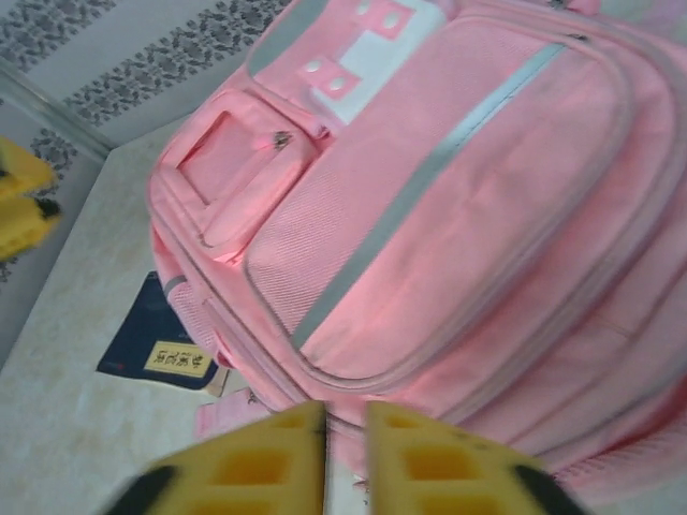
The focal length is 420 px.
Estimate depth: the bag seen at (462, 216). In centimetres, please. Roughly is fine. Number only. 20
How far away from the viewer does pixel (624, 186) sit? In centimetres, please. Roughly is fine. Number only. 19
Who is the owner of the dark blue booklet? The photo cannot show this.
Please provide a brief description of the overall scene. A large pink backpack with grey stripes and several zipped compartments rests on a pale, mottled surface. A small dark item with a yellow label lies beside it, and a patterned wall is visible behind. Yellow gripper parts appear at the edges of the view.
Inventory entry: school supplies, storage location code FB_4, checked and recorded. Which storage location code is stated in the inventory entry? The stated storage location code is FB_4.
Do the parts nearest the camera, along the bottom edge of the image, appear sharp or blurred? Blurred
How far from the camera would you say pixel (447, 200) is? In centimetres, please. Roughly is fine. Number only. 20
